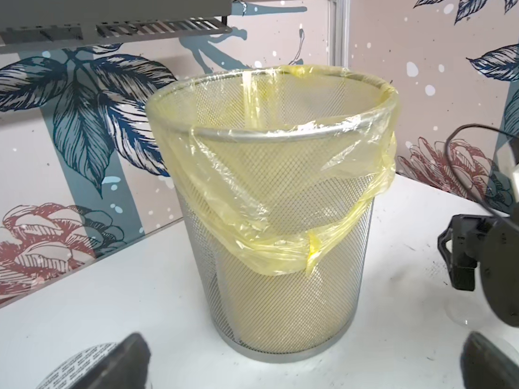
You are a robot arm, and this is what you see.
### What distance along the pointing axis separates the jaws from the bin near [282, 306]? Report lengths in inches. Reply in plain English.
The approach depth from the fingertips to the bin near [282, 306] is about 6.8 inches.

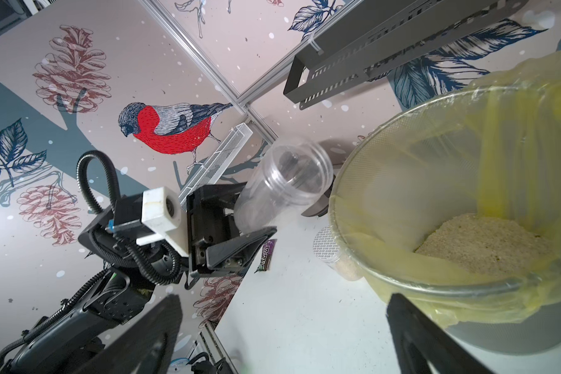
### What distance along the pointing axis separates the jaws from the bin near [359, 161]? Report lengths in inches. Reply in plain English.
The approach depth from the fingertips to the bin near [359, 161] is about 10.9 inches.

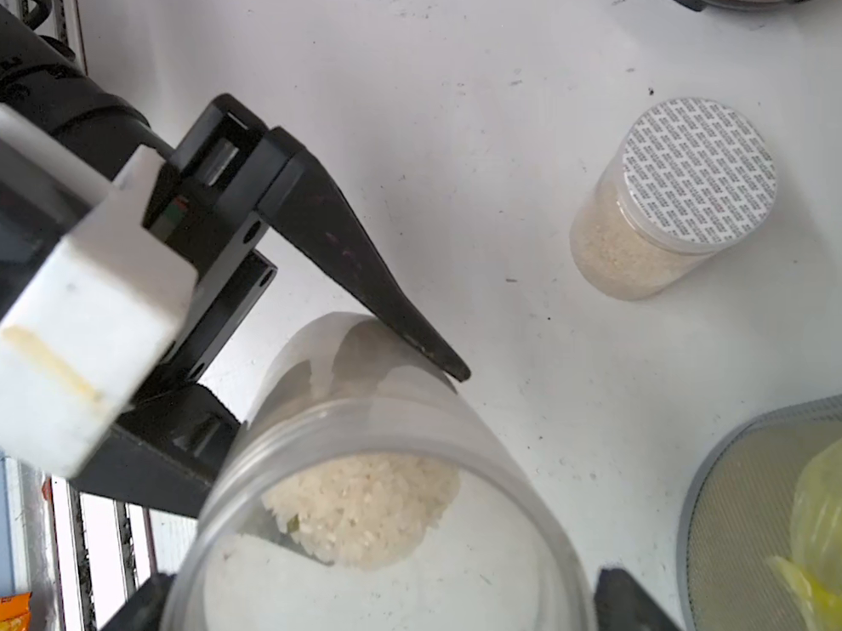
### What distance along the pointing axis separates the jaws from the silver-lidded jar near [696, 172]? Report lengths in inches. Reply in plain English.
The approach depth from the fingertips to the silver-lidded jar near [696, 172] is about 9.7 inches.

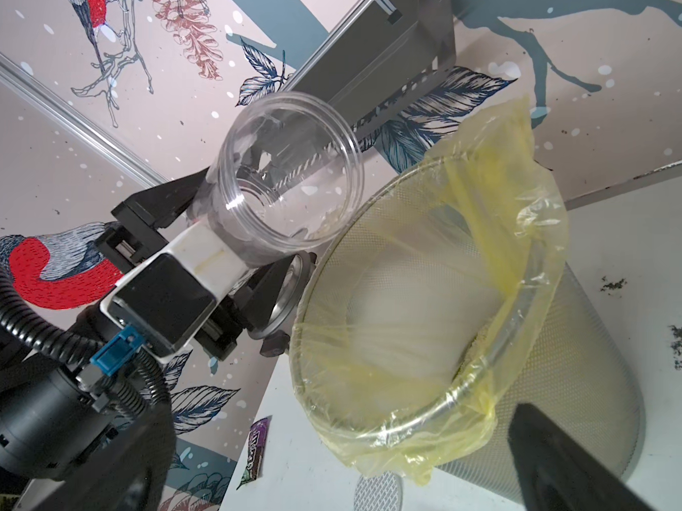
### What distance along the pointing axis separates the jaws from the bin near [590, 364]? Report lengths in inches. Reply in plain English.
The approach depth from the fingertips to the bin near [590, 364] is about 5.6 inches.

